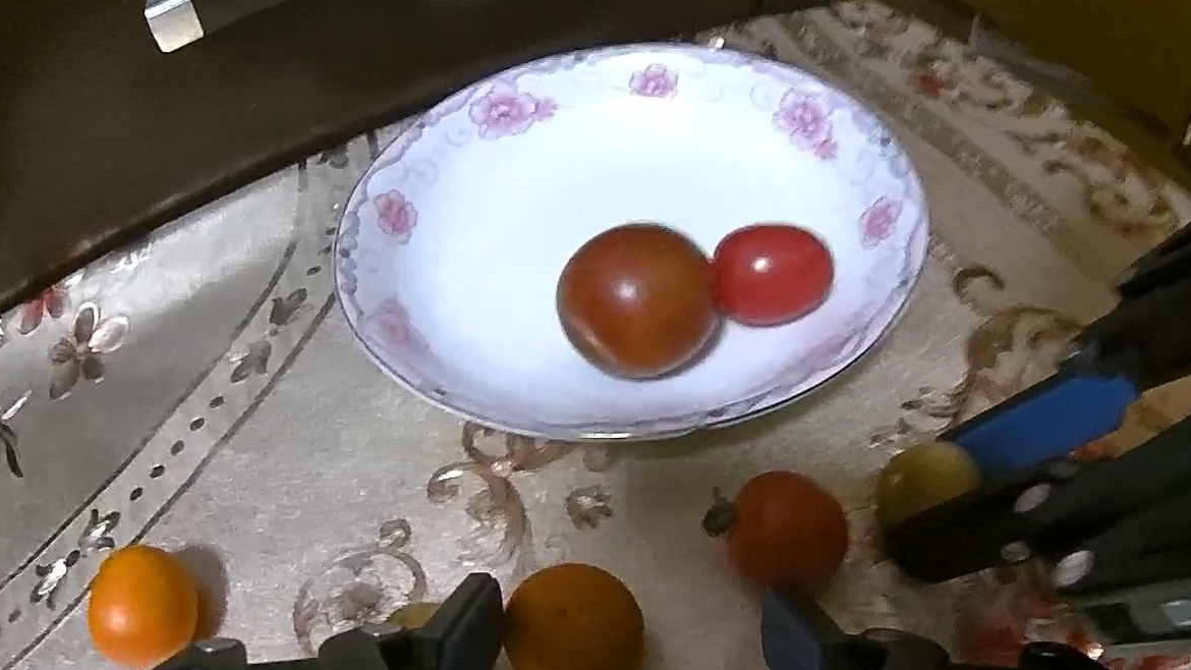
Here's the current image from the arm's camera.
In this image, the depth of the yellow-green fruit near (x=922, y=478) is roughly 17.1 cm.
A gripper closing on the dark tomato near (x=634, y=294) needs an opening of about 4.0 cm.
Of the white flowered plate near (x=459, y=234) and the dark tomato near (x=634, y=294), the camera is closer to the dark tomato.
